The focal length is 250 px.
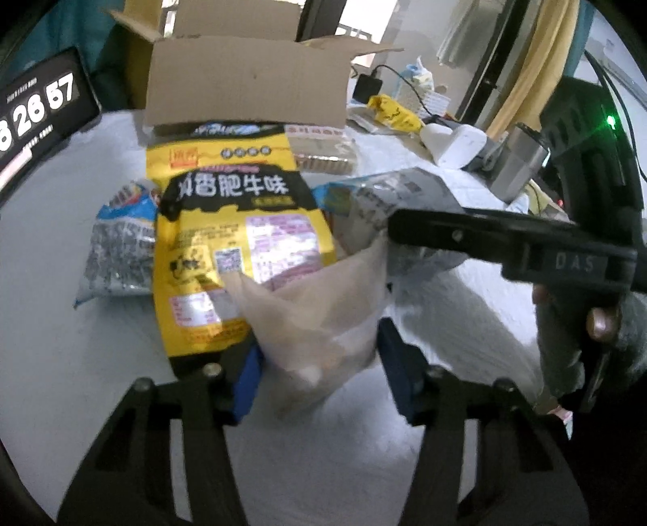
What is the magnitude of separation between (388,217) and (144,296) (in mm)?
160

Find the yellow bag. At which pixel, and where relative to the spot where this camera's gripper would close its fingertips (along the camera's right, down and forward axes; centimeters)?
[239, 247], offset (-4.2, -4.3, -0.8)

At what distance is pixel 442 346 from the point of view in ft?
0.561

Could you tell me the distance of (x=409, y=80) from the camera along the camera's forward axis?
432 millimetres

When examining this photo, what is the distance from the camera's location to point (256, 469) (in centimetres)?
9.0

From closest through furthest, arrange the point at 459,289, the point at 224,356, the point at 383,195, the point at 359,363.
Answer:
1. the point at 224,356
2. the point at 359,363
3. the point at 383,195
4. the point at 459,289

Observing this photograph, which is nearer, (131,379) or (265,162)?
(131,379)

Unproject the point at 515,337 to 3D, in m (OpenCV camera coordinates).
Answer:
(0.204, 0.079, 0.194)

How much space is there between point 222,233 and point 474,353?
212 mm

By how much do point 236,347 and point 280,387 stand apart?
3.0 cm

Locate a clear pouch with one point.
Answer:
(320,320)

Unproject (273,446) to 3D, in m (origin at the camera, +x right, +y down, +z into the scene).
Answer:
(-0.025, 0.094, 0.101)

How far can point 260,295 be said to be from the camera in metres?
0.098

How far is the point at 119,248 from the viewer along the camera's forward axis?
10.8 cm

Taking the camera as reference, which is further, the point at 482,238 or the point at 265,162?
the point at 265,162

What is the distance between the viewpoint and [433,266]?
0.523ft

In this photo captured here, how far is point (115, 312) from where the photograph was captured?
0.114 metres

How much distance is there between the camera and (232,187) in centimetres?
13.5

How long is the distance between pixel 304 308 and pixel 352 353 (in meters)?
0.032
